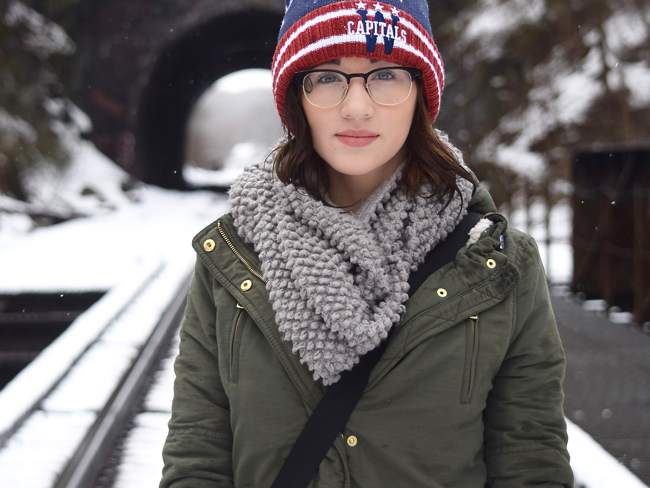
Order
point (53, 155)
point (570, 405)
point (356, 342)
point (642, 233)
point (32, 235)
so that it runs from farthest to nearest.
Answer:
point (53, 155)
point (32, 235)
point (642, 233)
point (570, 405)
point (356, 342)

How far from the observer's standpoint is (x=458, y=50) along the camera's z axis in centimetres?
1900

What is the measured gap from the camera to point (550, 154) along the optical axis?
649 inches

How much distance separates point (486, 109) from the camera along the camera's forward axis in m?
18.6

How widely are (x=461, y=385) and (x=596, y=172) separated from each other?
24.7ft

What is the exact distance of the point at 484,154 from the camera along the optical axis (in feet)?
58.2

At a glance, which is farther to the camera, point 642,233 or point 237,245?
point 642,233

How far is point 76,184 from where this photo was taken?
17051mm

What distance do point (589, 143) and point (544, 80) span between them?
3.05 meters

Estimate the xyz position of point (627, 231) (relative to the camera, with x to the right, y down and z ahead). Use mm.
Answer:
(3248, -132, 7724)

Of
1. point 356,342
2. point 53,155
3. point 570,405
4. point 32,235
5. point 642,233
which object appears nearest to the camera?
point 356,342

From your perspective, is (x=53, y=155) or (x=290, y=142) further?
(x=53, y=155)

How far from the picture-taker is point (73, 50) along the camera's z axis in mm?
19379

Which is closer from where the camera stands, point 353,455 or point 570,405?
point 353,455

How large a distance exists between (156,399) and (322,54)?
286 centimetres

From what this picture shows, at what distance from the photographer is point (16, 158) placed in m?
15.0

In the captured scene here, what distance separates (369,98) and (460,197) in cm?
28

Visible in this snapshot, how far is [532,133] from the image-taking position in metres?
17.5

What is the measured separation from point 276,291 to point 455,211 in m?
0.40

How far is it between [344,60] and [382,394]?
0.64m

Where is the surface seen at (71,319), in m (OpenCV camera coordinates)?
(-2.75, 0.82, 7.44)

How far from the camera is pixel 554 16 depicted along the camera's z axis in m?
18.8

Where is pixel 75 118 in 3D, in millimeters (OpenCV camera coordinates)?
(-7063, -3537, 19333)
